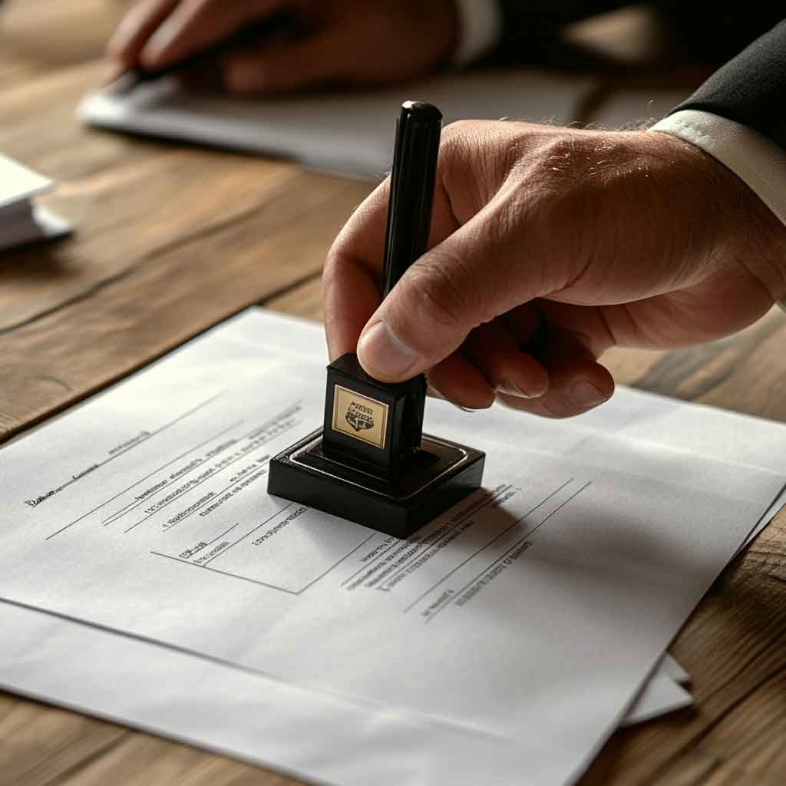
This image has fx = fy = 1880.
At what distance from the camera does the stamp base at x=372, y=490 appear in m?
about 0.573 meters

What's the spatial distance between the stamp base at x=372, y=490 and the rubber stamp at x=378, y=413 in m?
about 0.024 meters

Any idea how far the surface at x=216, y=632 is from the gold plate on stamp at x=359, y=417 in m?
about 0.092 meters

